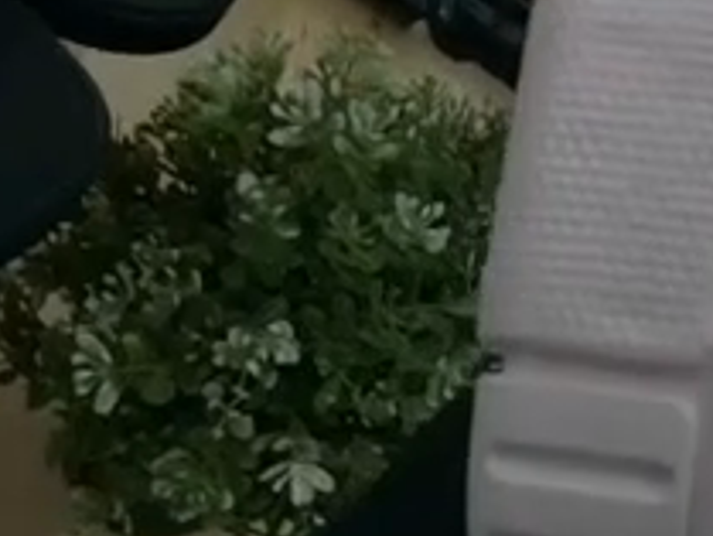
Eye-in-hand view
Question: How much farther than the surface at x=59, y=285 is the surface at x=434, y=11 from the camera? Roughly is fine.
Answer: 0.33 m behind.

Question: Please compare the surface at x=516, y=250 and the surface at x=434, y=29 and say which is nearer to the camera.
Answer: It looks like the surface at x=516, y=250 is nearer.

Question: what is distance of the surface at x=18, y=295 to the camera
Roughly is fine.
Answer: It's roughly 0.31 m from the lens.

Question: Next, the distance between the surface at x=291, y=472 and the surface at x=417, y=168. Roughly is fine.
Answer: They're about 0.08 m apart.

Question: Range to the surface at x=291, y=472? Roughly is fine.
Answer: Its depth is about 0.28 m.

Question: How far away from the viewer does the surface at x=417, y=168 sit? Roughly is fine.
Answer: I'd say 0.29 m.

